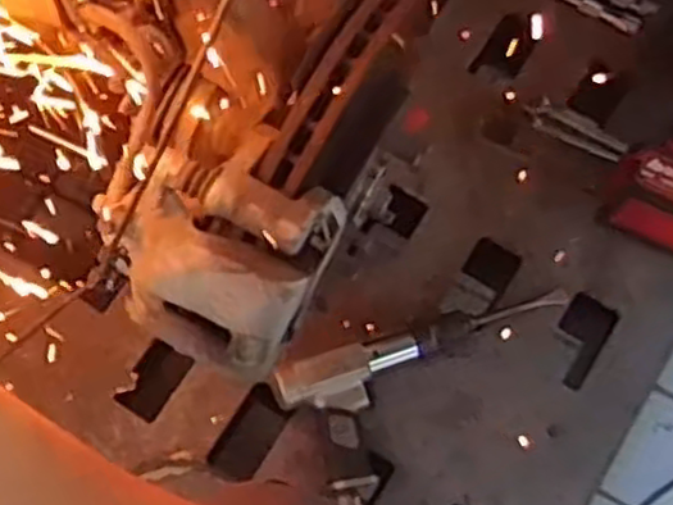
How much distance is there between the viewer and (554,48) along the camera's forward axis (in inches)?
50.63

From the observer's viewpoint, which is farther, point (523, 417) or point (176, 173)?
point (523, 417)

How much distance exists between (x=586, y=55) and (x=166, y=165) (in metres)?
0.866

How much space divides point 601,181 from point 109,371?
23.90 inches

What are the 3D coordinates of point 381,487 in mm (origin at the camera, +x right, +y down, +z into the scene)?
(47, 260, 990)

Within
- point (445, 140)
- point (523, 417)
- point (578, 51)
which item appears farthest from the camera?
point (578, 51)

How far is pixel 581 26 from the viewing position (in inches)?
50.19

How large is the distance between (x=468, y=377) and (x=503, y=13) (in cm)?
52.9

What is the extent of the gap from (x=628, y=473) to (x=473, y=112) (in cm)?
80.9

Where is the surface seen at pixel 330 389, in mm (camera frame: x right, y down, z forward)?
(-9, 149, 975)

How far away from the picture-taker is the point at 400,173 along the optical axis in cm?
112.8

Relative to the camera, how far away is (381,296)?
1.060m

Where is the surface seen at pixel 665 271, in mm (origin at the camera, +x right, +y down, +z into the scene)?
(375, 26, 1114)

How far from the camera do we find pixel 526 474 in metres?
1.015

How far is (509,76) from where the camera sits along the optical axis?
125.8 centimetres

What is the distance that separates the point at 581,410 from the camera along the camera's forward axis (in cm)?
107.3

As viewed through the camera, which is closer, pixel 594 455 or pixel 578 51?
pixel 594 455

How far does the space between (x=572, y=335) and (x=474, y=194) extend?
0.681 ft

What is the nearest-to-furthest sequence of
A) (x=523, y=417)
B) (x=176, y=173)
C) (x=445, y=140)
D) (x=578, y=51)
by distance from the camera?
(x=176, y=173)
(x=523, y=417)
(x=445, y=140)
(x=578, y=51)

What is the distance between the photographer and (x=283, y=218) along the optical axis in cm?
53.4

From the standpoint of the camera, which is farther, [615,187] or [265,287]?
[615,187]

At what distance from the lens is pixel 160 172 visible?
0.550 metres

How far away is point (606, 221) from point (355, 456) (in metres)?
0.404
